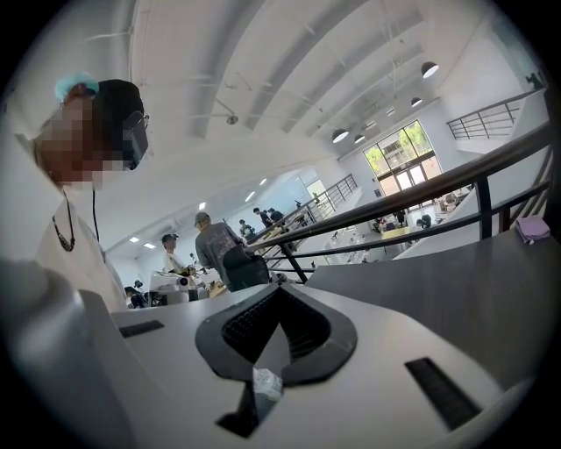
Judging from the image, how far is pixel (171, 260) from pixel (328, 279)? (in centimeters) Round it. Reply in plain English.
197 cm or so.

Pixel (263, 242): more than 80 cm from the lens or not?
Yes

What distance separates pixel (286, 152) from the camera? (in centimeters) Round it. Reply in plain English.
It's about 336 cm away.

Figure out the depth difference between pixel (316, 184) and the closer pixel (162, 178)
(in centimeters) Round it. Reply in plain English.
My estimate is 251 cm.

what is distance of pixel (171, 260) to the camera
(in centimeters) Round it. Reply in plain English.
The camera is 151 cm from pixel (171, 260).

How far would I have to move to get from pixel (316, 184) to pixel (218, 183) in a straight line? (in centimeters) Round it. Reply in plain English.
The distance is about 310 cm.

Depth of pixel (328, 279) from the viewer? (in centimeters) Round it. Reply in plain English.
Pixel (328, 279) sits about 65 cm away.

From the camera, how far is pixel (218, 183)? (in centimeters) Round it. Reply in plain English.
I'd say 238 cm.

